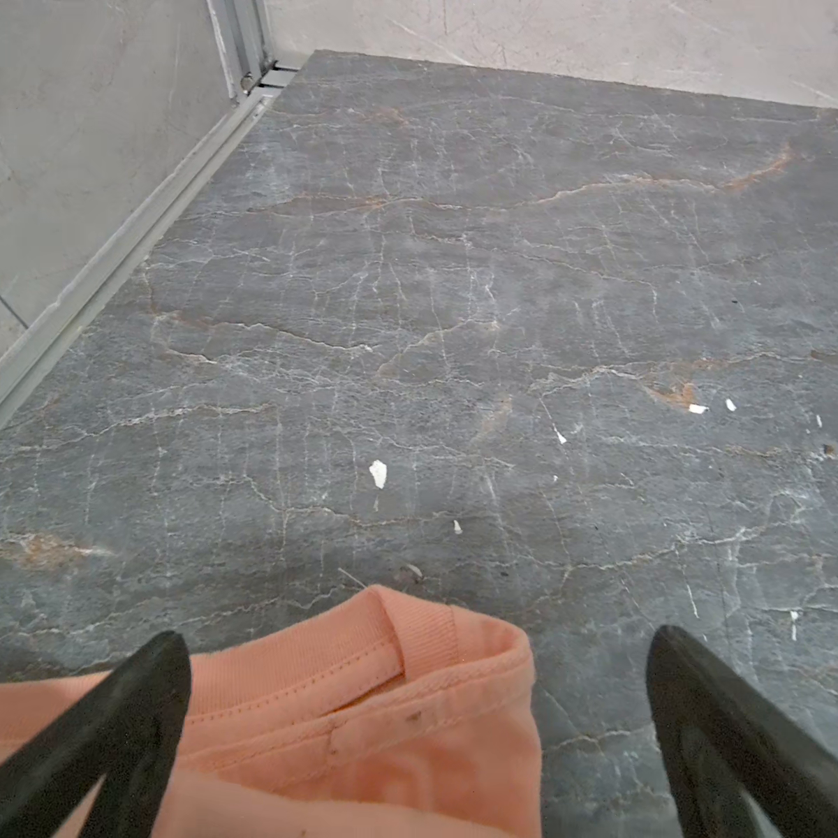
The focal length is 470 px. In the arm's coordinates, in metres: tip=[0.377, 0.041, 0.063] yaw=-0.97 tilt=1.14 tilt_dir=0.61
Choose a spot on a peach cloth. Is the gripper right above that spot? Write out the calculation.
Peach cloth: at (361, 725)
Where the gripper would land: (416, 693)
Error right in the image: about -0.013 m
Error up in the image: about -0.005 m
Image right, in the arm's axes = (cos(yaw), sin(yaw)) = (cos(-0.97), sin(-0.97)) = (0.565, -0.825)
Image up, in the arm's axes = (-sin(yaw), cos(yaw)) = (0.825, 0.565)
Move = error right * image right + error up * image up = -0.013 * (0.565, -0.825) + (-0.005) * (0.825, 0.565) = (-0.011, 0.008) m
Goal = tip + move = (0.377, 0.041) + (-0.011, 0.008) = (0.366, 0.049) m
Distance to move = sqrt((-0.011)^2 + 0.008^2) = 0.014 m
Lined up (within 0.02 m)? 0.014 < 0.02, so yes
